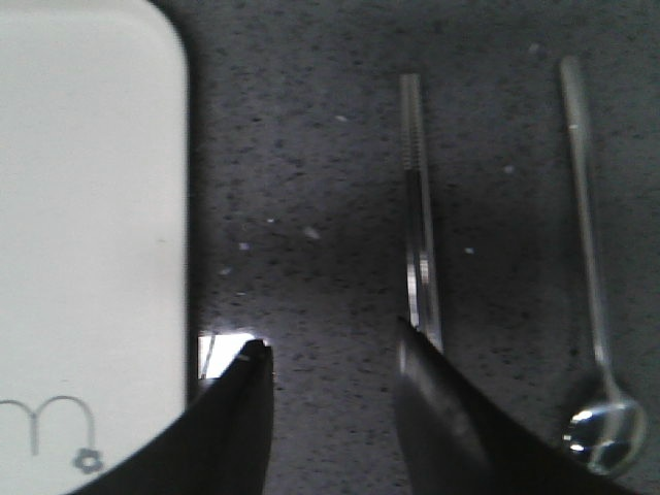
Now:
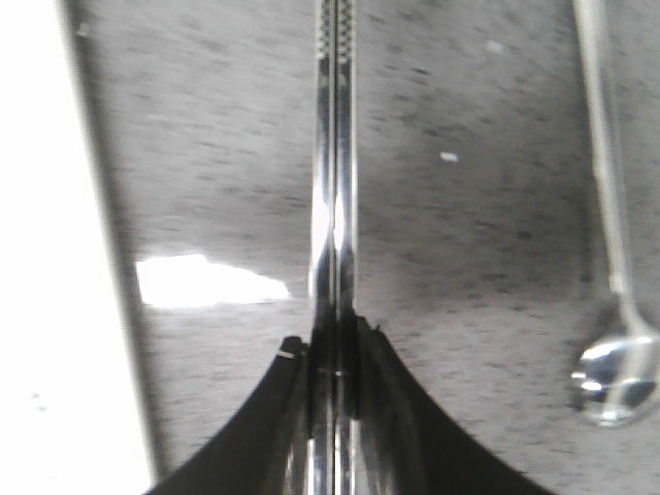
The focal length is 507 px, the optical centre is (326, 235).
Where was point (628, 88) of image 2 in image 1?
[607, 205]
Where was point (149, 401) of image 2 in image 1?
hidden
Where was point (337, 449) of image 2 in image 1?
moved
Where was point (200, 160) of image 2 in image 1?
[272, 244]
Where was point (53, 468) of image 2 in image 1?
out of view
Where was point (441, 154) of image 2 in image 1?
[465, 248]
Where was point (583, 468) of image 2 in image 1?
out of view
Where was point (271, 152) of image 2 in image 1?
[330, 240]
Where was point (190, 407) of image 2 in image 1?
hidden
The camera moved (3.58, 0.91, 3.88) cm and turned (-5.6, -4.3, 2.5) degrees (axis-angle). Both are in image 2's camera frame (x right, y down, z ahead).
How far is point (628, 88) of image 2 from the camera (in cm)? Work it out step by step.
Same point in image 1: (607, 205)
Lens distortion: small
Without the rotation = (607, 205) rotated by (5.6, 4.3, -2.5) degrees = (660, 138)
Disparity in y = 138 - 88 = 50 px
Pixels from centre = 138 - 235 = -97 px
Depth = (focal length * move down - pixels from centre * move ahead) / disparity = (507 * 0.91 - (-97) * 3.88) / 50 = (461.37 - (-376.36)) / 50 = 837.73 / 50 = 16.8 cm
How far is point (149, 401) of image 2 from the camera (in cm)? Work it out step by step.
Same point in image 1: hidden, so can't triangulate
Depth ≈ 18.7 cm
